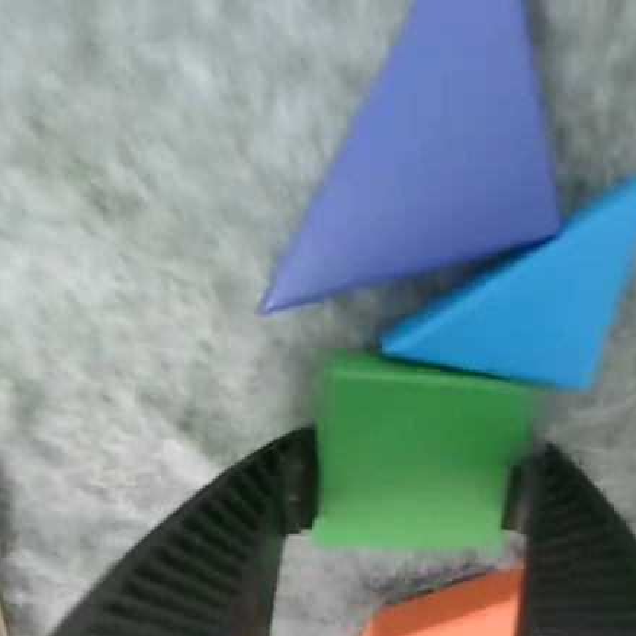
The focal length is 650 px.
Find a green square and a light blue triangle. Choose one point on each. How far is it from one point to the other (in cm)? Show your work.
Green square: pixel (414, 421), depth ≈ 11.0 cm
Light blue triangle: pixel (537, 298), depth ≈ 10.3 cm
Difference across the image ≈ 2.8 cm
Depth difference = 11.0 - 10.3 = 0.7 cm
Total distance = sqrt(difference across the image^2 + depth difference^2) = sqrt(2.8^2 + 0.7^2) = 2.9 cm
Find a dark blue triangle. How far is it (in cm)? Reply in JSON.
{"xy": [436, 161], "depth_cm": 9.5}
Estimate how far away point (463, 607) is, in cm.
12.6
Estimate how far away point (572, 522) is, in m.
0.10
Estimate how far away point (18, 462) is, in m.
0.12
